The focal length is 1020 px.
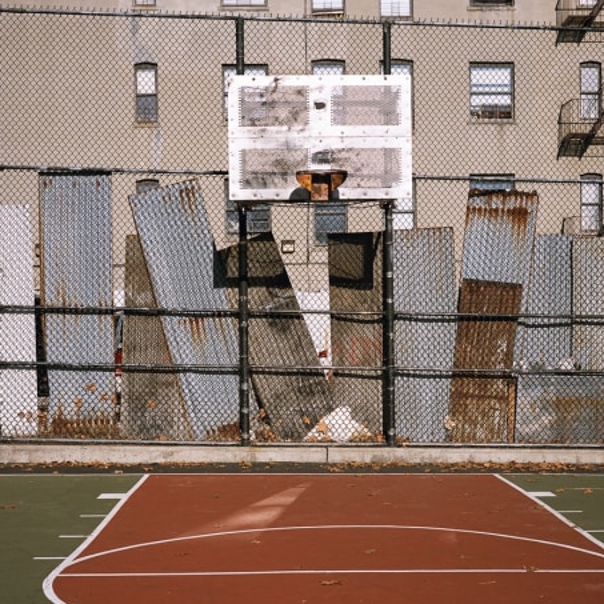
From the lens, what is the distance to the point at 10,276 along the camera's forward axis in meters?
12.7

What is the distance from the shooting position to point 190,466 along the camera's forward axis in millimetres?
12085

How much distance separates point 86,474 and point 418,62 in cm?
1929

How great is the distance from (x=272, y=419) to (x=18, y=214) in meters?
4.11

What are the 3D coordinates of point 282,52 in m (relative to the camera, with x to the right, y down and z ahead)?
(-0.53, -6.69, 27.58)

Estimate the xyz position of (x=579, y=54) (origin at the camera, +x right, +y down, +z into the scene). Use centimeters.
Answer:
(799, -714, 2933)

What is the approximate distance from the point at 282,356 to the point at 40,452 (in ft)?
10.2

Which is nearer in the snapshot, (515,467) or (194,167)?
(515,467)

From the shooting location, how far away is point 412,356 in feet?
41.6

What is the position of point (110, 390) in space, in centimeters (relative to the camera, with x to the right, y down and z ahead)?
(-235, 108, 1258)

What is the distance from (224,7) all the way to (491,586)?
2532 centimetres

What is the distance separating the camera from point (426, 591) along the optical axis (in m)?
6.59

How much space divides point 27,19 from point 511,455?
20581 mm

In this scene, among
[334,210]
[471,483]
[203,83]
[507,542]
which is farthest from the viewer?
[203,83]

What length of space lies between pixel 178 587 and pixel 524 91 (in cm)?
2459

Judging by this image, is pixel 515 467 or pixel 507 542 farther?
pixel 515 467

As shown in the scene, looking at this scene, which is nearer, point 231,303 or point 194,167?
point 231,303

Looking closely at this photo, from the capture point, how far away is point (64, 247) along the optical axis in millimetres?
12728

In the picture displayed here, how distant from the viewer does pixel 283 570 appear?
716cm

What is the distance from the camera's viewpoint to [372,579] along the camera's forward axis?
690cm

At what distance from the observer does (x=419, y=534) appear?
27.4ft

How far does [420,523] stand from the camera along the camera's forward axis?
345 inches

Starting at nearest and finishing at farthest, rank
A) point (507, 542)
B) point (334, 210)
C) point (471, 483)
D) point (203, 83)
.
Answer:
1. point (507, 542)
2. point (471, 483)
3. point (334, 210)
4. point (203, 83)
